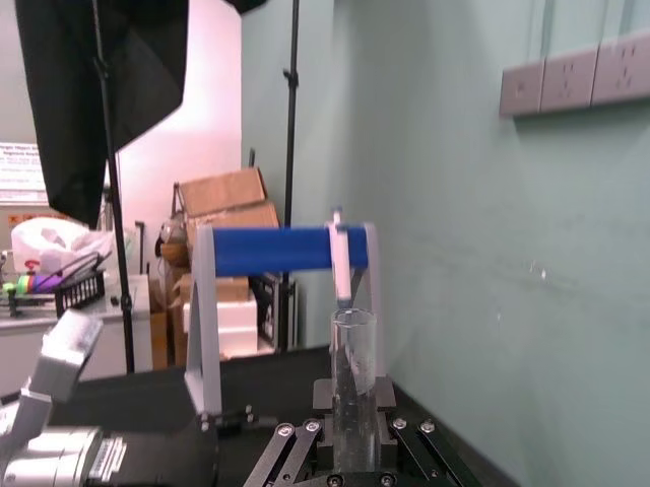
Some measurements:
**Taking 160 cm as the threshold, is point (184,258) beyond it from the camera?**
yes

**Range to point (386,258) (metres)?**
about 1.196 m

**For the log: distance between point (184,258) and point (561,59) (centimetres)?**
about 184.5 cm

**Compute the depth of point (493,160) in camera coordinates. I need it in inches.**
about 32.8 in

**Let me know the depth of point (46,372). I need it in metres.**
about 0.238 m

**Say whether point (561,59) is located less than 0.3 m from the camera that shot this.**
no

